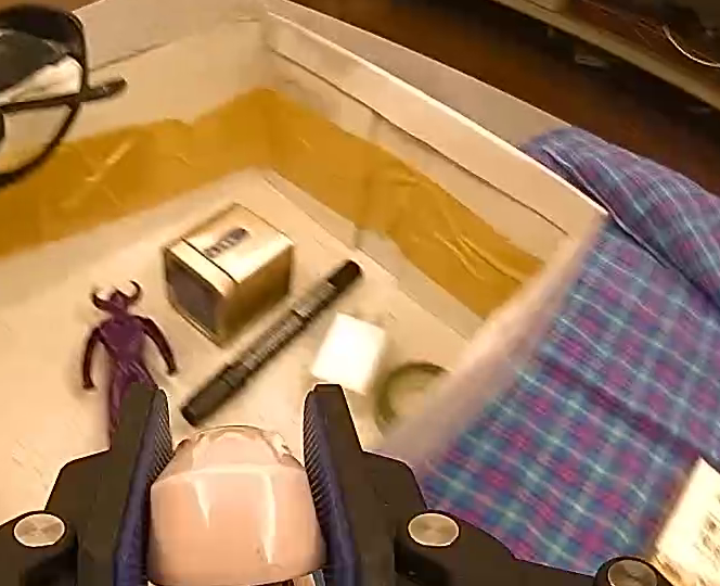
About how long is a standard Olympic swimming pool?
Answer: An Olympic swimming pool is 50 metres long.
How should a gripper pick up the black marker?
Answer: Grip across its middle, gently.
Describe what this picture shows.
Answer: A black gripper holds a shiny pale pink object over a white box containing a purple horned figurine, a small box, a black marker and other small items, with a plaid cloth beside it.
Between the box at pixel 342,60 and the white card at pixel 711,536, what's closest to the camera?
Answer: white card
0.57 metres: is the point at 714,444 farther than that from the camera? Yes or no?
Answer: no
